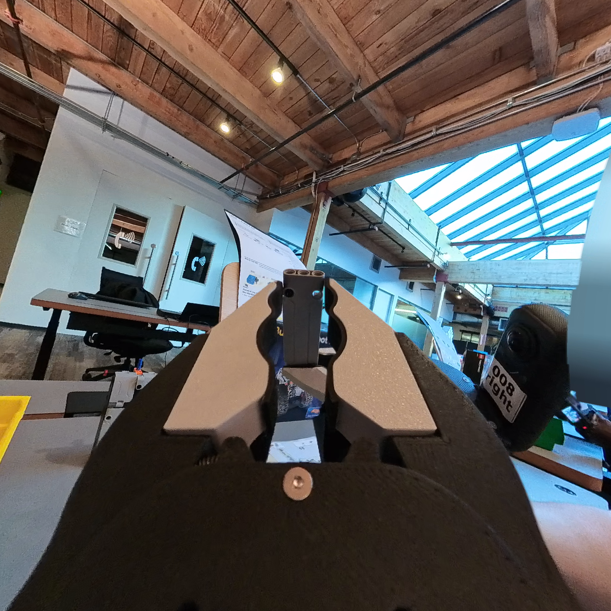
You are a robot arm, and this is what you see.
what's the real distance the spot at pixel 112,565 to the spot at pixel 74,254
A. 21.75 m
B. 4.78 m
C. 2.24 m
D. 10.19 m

B. 4.78 m

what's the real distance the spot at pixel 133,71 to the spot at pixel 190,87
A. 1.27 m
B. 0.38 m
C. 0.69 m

C. 0.69 m

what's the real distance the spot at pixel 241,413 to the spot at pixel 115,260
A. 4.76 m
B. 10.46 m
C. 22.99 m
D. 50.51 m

A. 4.76 m

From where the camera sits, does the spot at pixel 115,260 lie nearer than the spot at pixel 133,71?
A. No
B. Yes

A. No

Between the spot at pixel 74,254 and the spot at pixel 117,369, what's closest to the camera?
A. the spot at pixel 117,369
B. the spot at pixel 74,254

A. the spot at pixel 117,369

